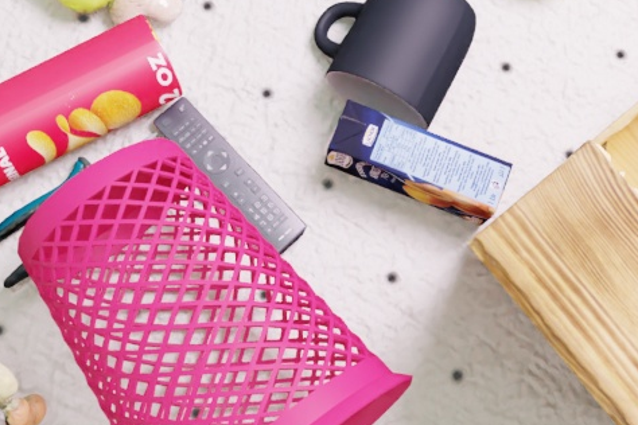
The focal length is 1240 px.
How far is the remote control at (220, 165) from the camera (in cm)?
90.4
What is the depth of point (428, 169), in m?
0.88
